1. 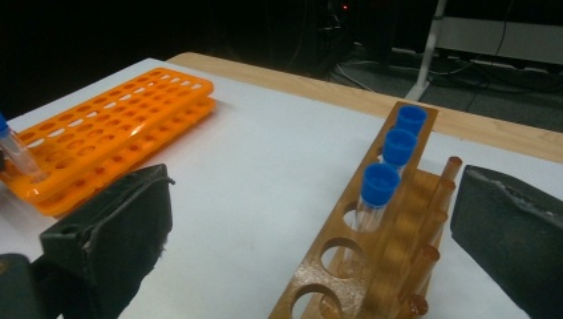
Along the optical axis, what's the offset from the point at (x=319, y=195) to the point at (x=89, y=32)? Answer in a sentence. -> The point at (x=89, y=32) is farther by 78.4 centimeters.
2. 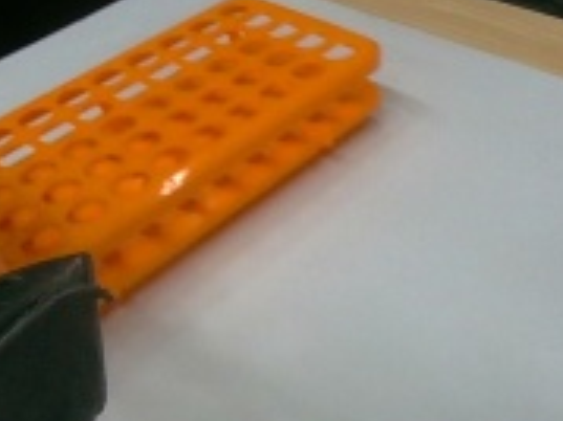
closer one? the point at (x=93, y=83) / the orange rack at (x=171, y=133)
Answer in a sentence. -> The orange rack at (x=171, y=133) is nearer the lens.
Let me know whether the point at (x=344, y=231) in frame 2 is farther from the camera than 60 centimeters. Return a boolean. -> false
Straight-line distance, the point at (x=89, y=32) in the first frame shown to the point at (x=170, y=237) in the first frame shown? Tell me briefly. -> 115.4 centimeters
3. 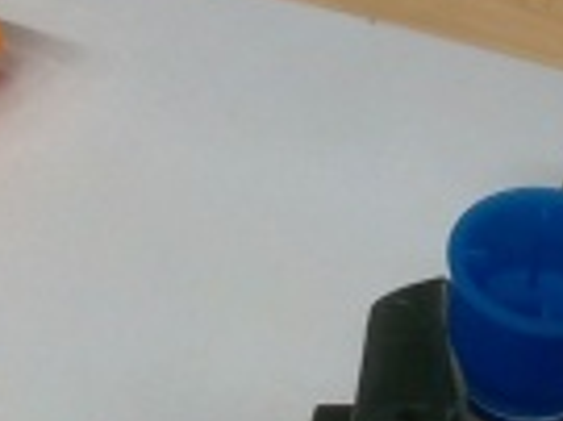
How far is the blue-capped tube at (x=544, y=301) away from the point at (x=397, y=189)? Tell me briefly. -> 22.8 centimeters or so.
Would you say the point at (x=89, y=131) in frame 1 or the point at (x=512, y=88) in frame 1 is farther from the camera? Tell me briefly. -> The point at (x=512, y=88) in frame 1, I'd say.
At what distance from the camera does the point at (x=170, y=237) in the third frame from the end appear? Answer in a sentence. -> Its depth is about 26.6 centimeters.
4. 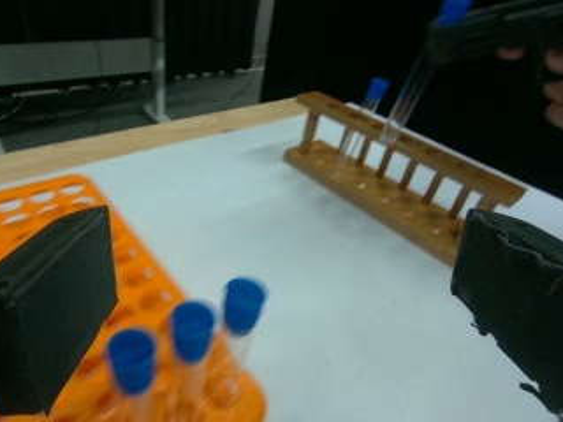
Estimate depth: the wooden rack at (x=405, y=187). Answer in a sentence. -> It's about 44.3 centimeters away.
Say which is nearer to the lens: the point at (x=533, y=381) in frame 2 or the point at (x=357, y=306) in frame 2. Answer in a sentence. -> The point at (x=533, y=381) in frame 2 sits closer.
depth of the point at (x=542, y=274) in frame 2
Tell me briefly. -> Maybe 29.0 centimeters.
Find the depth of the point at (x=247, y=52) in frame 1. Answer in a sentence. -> The point at (x=247, y=52) in frame 1 sits about 161.4 centimeters away.
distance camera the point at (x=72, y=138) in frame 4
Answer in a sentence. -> The depth is 162.8 centimeters.
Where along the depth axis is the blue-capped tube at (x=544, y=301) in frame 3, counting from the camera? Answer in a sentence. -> I'd estimate 7.1 centimeters.
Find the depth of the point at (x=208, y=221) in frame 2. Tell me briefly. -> Around 33.2 centimeters.
